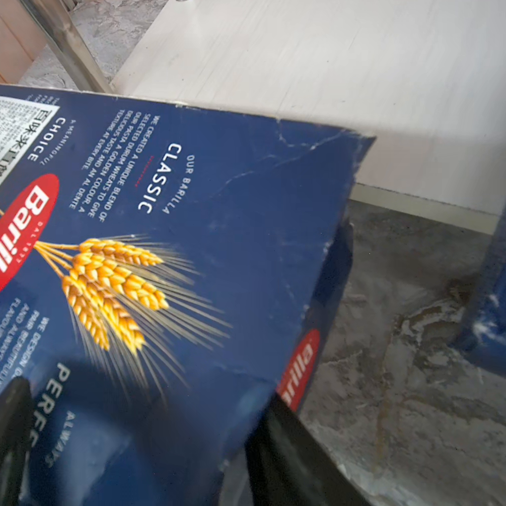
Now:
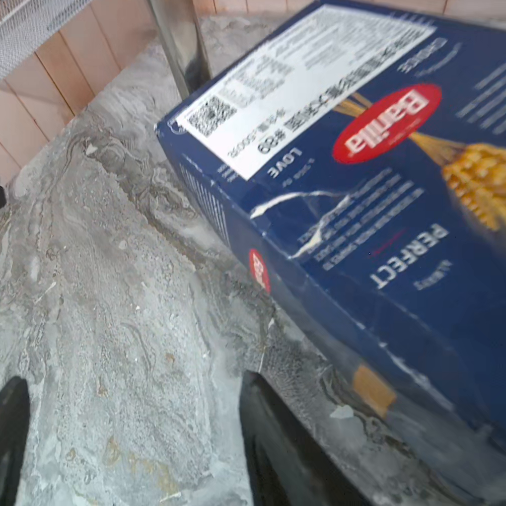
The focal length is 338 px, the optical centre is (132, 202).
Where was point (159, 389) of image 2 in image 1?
hidden
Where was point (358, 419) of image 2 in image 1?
hidden
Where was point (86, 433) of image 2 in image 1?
hidden
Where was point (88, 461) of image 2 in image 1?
hidden
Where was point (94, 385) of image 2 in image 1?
hidden
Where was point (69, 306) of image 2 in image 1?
hidden
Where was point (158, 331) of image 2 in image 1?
hidden
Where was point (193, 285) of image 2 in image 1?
hidden
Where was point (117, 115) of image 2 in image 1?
hidden
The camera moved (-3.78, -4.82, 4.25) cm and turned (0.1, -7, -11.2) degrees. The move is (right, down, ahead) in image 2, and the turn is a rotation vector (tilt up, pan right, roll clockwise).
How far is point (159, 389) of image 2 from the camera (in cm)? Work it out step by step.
In image 1: hidden, so can't triangulate
Depth ~ 25.7 cm
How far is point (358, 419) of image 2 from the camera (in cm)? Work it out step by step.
In image 1: hidden, so can't triangulate
Depth ~ 20.0 cm
